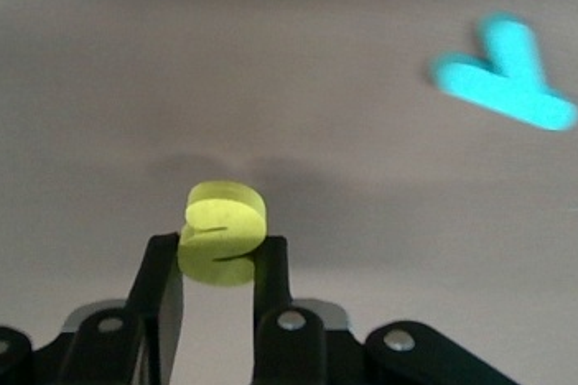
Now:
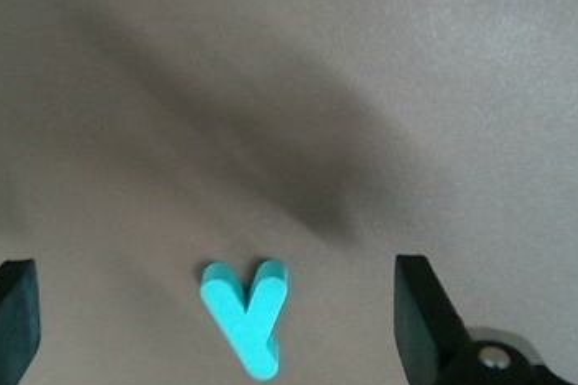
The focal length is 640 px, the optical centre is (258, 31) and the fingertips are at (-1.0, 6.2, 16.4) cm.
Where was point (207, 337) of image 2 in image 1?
[480, 123]
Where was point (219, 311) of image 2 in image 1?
[475, 93]
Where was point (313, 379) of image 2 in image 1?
out of view
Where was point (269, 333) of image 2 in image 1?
[541, 81]
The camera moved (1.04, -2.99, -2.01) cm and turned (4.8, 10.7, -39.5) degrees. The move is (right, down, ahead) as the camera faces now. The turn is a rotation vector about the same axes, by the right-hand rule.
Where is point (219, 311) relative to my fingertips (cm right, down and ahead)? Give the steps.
Same point in image 1: (475, 93)
Lens distortion: small
Corrected for the turn = (475, 93) rotated by (-4.8, -10.7, 39.5) degrees = (256, 224)
Parallax in y = 224 - 311 = -87 px
Pixels from centre = 224 - 31 = 193 px
Depth = (focal length × move down - pixels from centre × move ahead) / parallax = (640 × (-2.99) - 193 × (-2.01)) / (-87) = (-1913.6 - (-387.93)) / (-87) = -1525.67 / (-87) = 17.5 cm
Right of the camera = (x - centre x) × depth / focal length = (219 - 258) × 17.5 / 640 = -1.1 cm
Down from the camera = (y - centre y) × depth / focal length = (311 - 31) × 17.5 / 640 = 7.7 cm
From the fingertips = (right, down, depth) - fingertips = (-1.1, 7.7, 17.5) - (-1.0, 6.2, 16.4) = (-0.1, 1.5, 1.1) cm
Between the fingers? maybe
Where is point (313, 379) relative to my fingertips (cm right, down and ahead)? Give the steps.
Same point in image 1: out of view, so can't triangulate
Estimated depth ≈ 18.7 cm
Right of the camera = (x - centre x) × depth / focal length = (313 - 258) × 18.7 / 640 = 1.6 cm
Down from the camera = (y - centre y) × depth / focal length = (379 - 31) × 18.7 / 640 = 10.2 cm
From the fingertips = (right, down, depth) - fingertips = (1.6, 10.2, 18.7) - (-1.0, 6.2, 16.4) = (2.6, 4.0, 2.3) cm
Between the fingers? no
